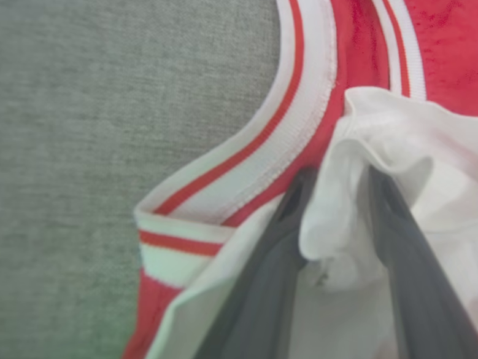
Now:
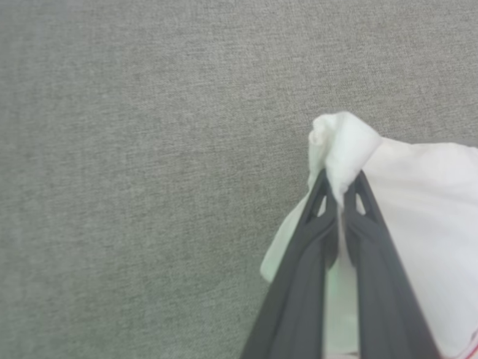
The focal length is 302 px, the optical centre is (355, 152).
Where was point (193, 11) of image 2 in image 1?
out of view
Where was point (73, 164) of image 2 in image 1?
out of view
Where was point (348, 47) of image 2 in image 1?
out of view
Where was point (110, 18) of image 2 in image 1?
out of view
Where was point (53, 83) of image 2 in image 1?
out of view
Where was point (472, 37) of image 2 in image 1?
out of view
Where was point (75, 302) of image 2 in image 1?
out of view
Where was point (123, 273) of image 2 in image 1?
out of view
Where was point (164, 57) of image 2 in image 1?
out of view
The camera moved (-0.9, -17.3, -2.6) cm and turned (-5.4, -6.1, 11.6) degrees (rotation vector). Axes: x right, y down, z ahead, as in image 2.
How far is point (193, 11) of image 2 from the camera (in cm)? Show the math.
Same point in image 1: out of view, so can't triangulate
Estimated depth ≈ 17.5 cm
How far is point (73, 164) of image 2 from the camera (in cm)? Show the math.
Same point in image 1: out of view, so can't triangulate
Estimated depth ≈ 14.2 cm
